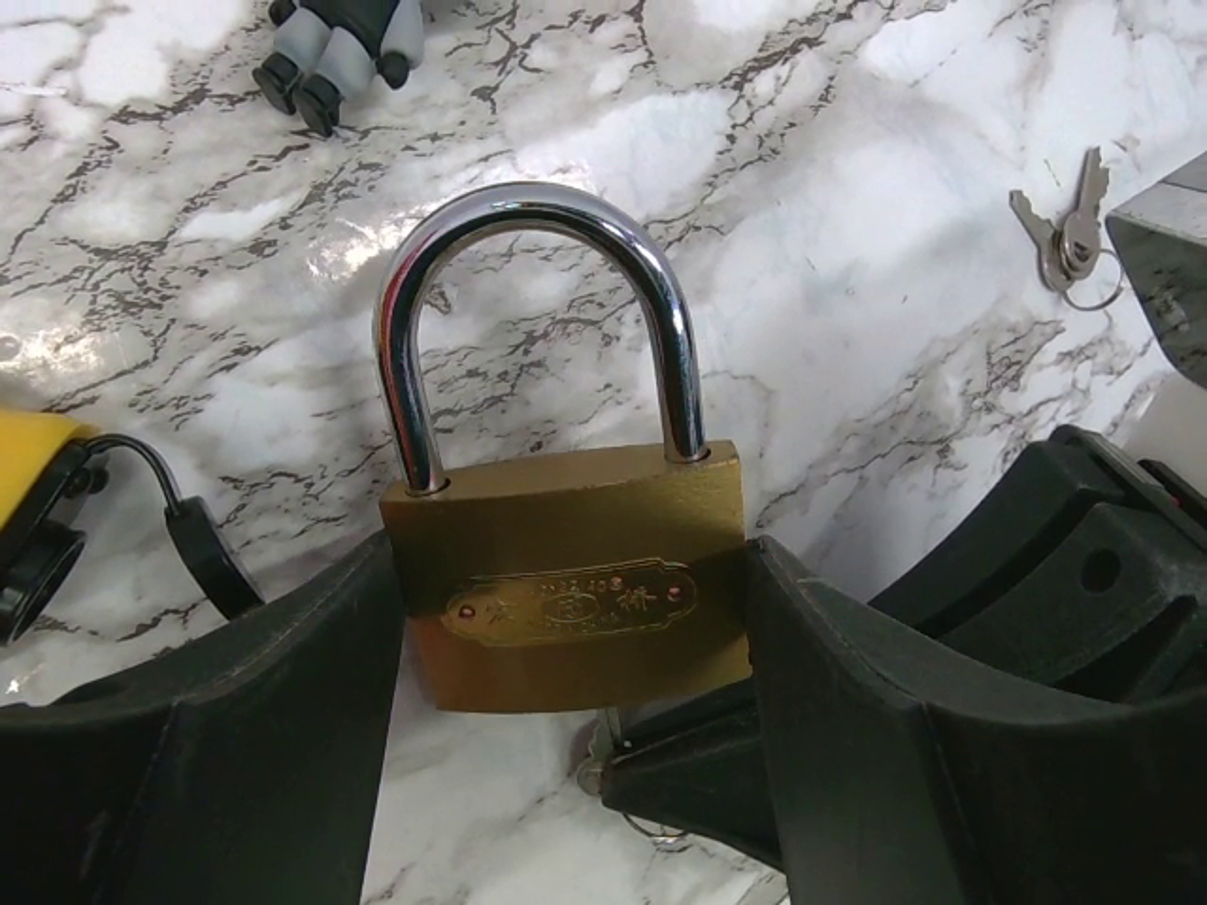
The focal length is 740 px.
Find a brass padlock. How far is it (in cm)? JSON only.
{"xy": [572, 579], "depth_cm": 13.7}
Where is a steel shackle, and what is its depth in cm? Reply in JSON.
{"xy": [568, 212], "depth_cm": 11.3}
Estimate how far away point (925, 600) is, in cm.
15.6
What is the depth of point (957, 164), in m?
0.213
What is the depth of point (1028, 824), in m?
0.055
